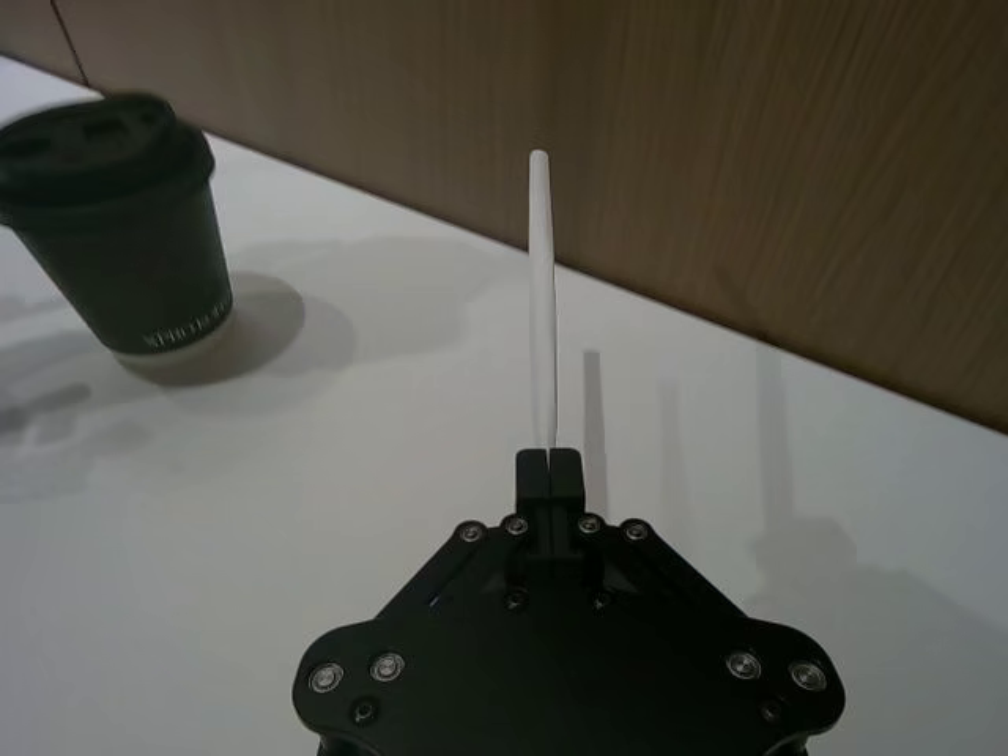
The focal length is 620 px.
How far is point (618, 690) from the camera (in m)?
0.10
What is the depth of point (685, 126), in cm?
28.9
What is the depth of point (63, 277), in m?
0.26
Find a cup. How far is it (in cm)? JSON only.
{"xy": [106, 197], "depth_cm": 24.0}
